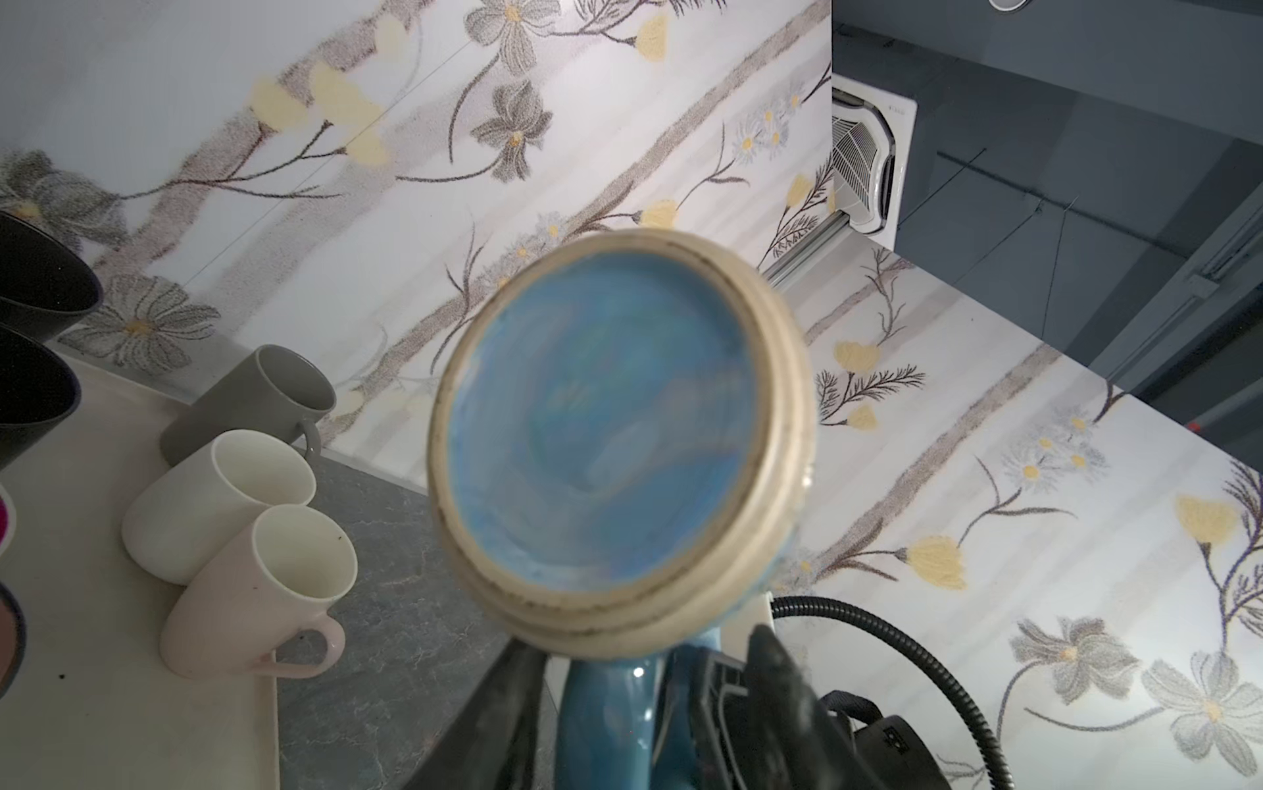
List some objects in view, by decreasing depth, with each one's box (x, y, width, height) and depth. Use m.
- gray mug: [159, 345, 177, 121], 0.397 m
- white mug: [160, 505, 197, 174], 0.355 m
- white mug: [122, 429, 194, 156], 0.324 m

